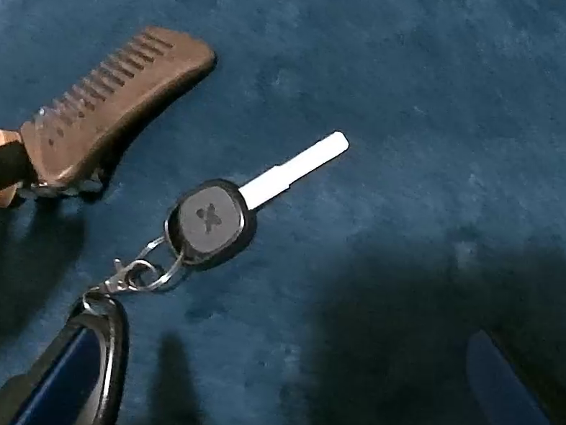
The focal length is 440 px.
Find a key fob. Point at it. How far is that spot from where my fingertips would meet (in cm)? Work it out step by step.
Where the fingertips would meet: pixel (282, 338), depth ≈ 12.9 cm
Key fob: pixel (210, 225), depth ≈ 14.9 cm
Ahead = object depth - fingertip depth = 14.9 - 12.9 = 2.0 cm
Right of the fingertips ≈ -2.4 cm
Down from the fingertips ≈ -3.3 cm
Total distance = sqrt(ahead^2 + right^2 + down^2) = sqrt(2.0^2 + (-2.4)^2 + (-3.3)^2) = 4.5 cm
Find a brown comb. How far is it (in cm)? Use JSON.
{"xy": [70, 135], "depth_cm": 17.4}
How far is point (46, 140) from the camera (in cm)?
17.5
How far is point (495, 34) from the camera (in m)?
0.144
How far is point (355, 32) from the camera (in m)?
0.164
